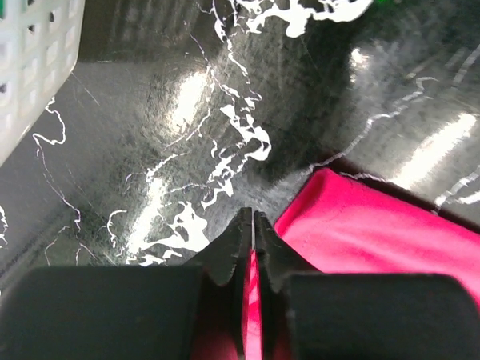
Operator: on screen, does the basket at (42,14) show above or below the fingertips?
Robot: The basket at (42,14) appears above the fingertips in the camera image.
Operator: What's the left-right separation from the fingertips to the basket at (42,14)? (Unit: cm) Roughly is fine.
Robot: Approximately 6 cm left.
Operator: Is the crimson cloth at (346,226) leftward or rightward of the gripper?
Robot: I'd say right.
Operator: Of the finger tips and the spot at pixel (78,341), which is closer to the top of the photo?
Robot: The finger tips are closer to the top edge than the spot at pixel (78,341).
